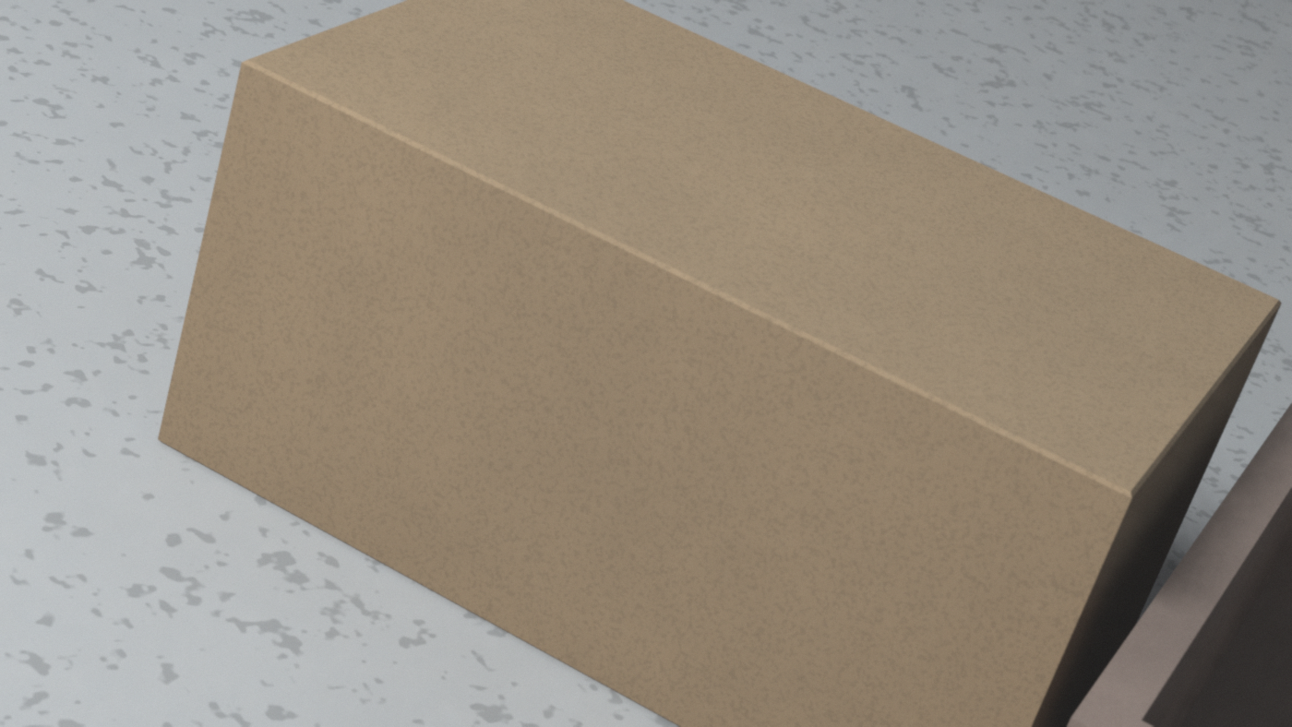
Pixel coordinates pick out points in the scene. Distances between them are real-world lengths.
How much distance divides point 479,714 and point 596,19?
181mm

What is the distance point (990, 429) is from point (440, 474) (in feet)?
0.42

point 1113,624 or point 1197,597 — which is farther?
point 1113,624

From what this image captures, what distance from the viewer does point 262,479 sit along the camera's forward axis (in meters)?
0.57

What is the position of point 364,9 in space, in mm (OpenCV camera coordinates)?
(-94, -118, 841)

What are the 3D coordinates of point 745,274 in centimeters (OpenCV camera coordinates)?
(2.0, -1.8, 51.1)

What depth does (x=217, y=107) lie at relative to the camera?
743 mm

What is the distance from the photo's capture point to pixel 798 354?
497 millimetres

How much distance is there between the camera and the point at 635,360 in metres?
0.51

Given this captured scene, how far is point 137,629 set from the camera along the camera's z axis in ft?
1.69

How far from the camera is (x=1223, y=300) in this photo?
57.0 cm

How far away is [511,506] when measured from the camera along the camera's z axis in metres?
0.54

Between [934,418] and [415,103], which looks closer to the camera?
[934,418]

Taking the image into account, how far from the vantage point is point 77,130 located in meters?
0.70

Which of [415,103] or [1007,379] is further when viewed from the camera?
[415,103]

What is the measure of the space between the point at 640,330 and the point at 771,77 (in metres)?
0.12

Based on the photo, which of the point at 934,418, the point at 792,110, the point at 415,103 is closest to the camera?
the point at 934,418

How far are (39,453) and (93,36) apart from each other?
0.23m

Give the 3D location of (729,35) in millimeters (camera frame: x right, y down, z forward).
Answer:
(30, -119, 917)

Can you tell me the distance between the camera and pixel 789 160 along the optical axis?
0.57 m

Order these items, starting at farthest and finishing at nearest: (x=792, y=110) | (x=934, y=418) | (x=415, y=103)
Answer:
(x=792, y=110) → (x=415, y=103) → (x=934, y=418)

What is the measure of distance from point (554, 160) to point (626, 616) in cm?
9.8

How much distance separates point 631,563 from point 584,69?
0.400 feet
